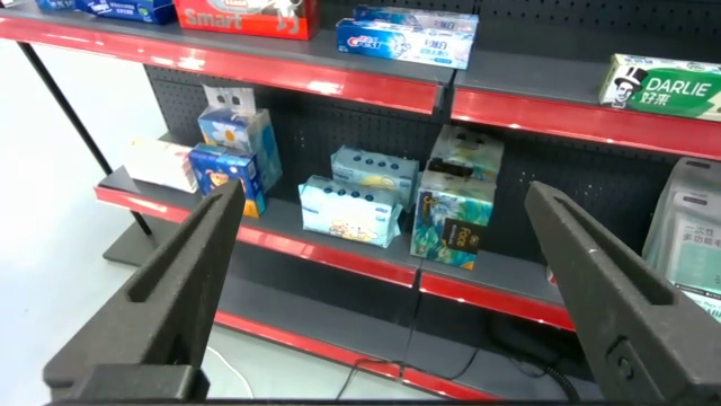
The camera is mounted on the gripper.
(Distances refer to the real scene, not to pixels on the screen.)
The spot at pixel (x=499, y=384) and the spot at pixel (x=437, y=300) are 10.8 inches apart.
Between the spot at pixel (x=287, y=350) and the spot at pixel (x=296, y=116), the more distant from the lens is the spot at pixel (x=287, y=350).
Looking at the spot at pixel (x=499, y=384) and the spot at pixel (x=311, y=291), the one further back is the spot at pixel (x=311, y=291).
